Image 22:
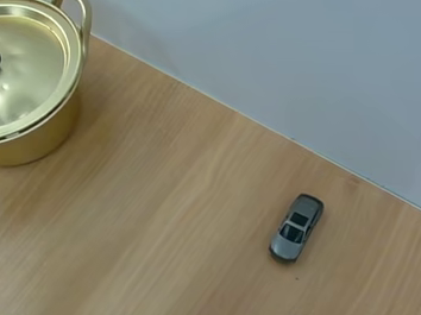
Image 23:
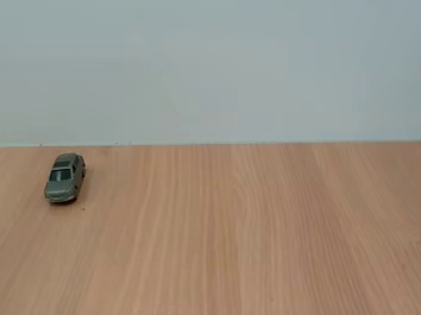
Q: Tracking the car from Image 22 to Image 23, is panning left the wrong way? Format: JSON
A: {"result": "no"}
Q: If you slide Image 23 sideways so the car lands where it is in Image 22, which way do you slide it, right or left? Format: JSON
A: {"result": "right"}
